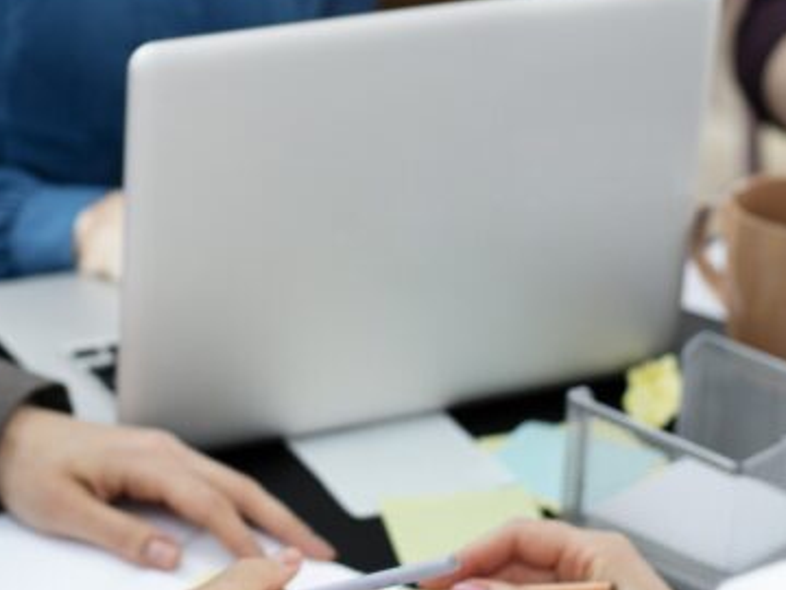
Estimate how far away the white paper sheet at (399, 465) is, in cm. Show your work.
Opposite edges: (288, 440), (512, 482)
Physical size ≈ 13.8 cm
Apparent size = √((512 − 288)² + (482 − 440)²) = 228 px
Focal length ≈ 2350 px
Depth = focal length × physical size ÷ apparent size = 2350 × 13.8 ÷ 228 = 142.2 cm
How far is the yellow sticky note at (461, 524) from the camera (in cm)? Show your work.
Opposite edges: (384, 531), (543, 511)
Physical size ≈ 9.3 cm
Apparent size = √((543 − 384)² + (531 − 511)²) = 160 px
Depth = focal length × physical size ÷ apparent size = 2350 × 9.3 ÷ 160 = 136.6 cm
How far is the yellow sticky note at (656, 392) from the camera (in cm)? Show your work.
Opposite edges: (660, 356), (660, 430)
Physical size ≈ 4.6 cm
Apparent size = 430 − 356 = 74 px
Depth = focal length × physical size ÷ apparent size = 2350 × 4.6 ÷ 74 = 146.1 cm
